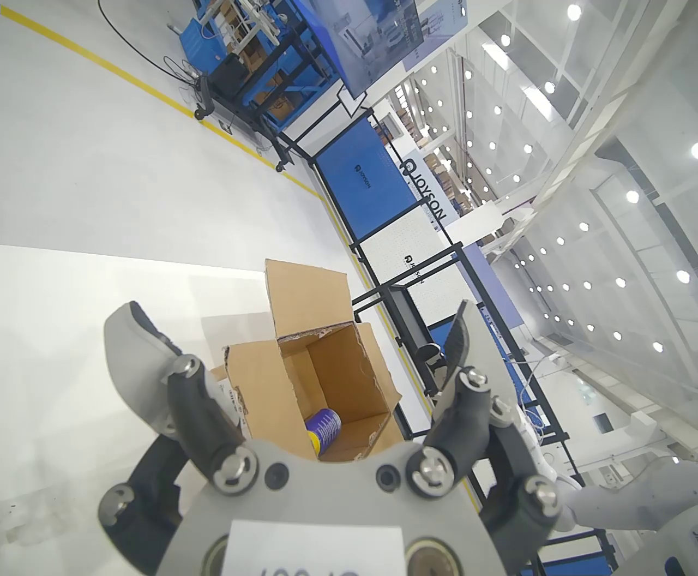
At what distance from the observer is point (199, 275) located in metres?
0.52

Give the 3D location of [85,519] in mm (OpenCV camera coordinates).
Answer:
(-247, 224, 226)

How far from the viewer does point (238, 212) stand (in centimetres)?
186.9

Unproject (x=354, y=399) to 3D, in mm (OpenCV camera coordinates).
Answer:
(51, 258, 633)

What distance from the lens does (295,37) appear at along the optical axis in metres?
1.99

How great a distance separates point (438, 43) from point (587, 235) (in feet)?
12.79

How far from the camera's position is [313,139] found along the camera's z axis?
3.62 m

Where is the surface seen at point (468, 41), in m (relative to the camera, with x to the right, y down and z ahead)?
(2.039, -3.815, 3.672)

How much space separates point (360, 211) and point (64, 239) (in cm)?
311.4

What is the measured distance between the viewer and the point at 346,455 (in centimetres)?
45.2

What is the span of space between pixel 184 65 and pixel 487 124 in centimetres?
490.5

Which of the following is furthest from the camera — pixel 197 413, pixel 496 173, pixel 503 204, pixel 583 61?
pixel 496 173

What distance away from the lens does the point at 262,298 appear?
651 mm

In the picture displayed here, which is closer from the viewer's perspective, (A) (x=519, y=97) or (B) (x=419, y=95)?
(A) (x=519, y=97)

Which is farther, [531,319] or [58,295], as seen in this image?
[531,319]

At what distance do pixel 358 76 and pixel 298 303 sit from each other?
2.96 m

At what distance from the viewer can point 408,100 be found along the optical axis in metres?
4.83

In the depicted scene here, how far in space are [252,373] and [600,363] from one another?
22.713 feet

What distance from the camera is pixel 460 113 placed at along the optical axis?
472.3cm

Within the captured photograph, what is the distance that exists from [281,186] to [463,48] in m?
3.91

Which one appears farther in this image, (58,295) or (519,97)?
(519,97)

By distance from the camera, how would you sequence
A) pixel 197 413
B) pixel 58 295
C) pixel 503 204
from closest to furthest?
pixel 197 413
pixel 58 295
pixel 503 204

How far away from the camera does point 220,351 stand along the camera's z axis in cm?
47.9
